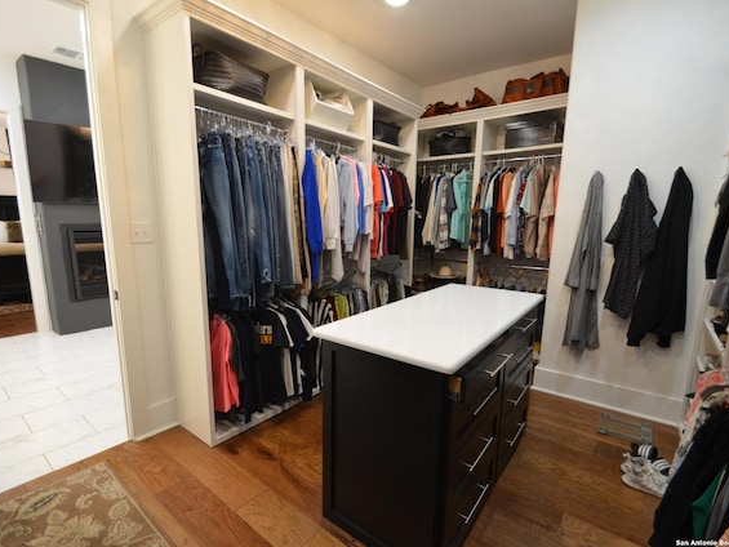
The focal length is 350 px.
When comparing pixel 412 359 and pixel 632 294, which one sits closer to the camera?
pixel 412 359

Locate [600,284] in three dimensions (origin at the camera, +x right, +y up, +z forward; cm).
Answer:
(168, -8, 246)

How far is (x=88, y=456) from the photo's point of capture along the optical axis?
1.99m

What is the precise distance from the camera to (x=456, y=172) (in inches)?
142

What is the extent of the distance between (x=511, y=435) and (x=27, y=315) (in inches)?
229

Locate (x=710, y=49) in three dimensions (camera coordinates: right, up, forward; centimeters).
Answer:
(202, 131, 200)

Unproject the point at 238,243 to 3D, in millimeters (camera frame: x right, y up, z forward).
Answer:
(-697, 168, 1966)

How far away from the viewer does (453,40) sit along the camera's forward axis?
2.89m

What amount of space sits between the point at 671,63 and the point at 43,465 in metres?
4.28

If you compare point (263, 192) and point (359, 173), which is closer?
point (263, 192)

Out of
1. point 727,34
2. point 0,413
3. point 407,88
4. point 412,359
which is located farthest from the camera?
point 407,88

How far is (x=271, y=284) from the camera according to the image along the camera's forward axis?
2.17m

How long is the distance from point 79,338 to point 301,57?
371 cm

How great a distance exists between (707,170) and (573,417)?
69.2 inches

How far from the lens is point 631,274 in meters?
2.30

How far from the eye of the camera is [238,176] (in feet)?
6.35

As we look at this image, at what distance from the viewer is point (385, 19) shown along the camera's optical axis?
2.61 meters

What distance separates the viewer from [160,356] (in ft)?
7.10

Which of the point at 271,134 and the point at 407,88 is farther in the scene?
the point at 407,88

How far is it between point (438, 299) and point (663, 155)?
176 cm

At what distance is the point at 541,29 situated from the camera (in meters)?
2.69

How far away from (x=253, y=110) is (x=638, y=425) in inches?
125

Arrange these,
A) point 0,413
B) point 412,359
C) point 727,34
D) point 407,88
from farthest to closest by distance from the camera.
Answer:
point 407,88
point 0,413
point 727,34
point 412,359
